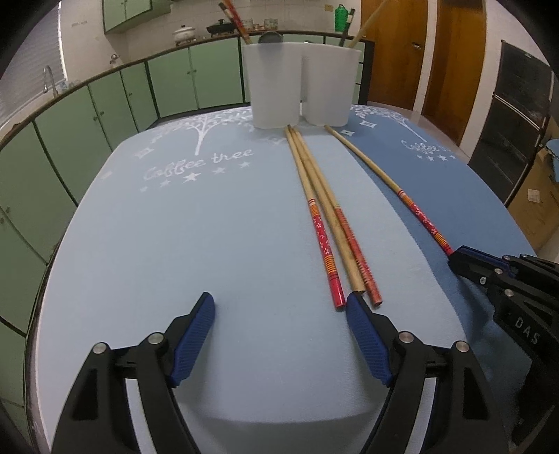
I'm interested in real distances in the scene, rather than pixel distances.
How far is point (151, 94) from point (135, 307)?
2.37m

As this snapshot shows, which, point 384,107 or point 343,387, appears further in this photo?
point 384,107

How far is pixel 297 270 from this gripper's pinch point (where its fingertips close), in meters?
0.02

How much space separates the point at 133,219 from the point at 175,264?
0.08 m

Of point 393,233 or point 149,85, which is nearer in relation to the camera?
point 393,233

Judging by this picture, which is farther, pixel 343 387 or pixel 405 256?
pixel 405 256

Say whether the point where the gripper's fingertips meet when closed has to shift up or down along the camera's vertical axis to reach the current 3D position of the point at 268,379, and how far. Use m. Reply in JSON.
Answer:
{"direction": "down", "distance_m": 0.039}

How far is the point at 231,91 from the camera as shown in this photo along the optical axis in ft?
5.41

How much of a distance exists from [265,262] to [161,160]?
0.20 metres

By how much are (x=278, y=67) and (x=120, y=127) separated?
5.682ft

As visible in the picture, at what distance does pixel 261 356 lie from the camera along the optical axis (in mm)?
102

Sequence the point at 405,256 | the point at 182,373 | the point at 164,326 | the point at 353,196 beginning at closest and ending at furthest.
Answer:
the point at 182,373 → the point at 164,326 → the point at 405,256 → the point at 353,196

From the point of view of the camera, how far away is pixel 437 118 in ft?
6.07

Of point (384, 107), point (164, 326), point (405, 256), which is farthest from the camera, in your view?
point (384, 107)

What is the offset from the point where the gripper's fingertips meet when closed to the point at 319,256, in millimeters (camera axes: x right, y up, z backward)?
(27, 22, -10)

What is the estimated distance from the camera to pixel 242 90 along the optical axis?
1.65 metres

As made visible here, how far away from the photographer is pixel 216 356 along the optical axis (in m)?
0.10

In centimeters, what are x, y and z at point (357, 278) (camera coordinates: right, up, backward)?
(4.8, -2.6, -12.4)

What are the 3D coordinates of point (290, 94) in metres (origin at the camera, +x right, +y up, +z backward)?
(0.014, 0.183, -0.231)

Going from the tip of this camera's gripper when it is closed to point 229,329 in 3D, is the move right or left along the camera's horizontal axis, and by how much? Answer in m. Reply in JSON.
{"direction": "left", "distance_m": 0.028}

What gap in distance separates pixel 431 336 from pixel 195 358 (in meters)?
0.14

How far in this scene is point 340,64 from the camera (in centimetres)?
19.6

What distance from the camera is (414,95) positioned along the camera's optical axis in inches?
76.54

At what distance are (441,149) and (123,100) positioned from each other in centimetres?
202.4

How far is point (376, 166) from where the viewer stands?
201 millimetres

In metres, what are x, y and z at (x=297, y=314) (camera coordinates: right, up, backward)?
(0.011, -0.044, -0.117)

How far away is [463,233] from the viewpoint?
0.15 m
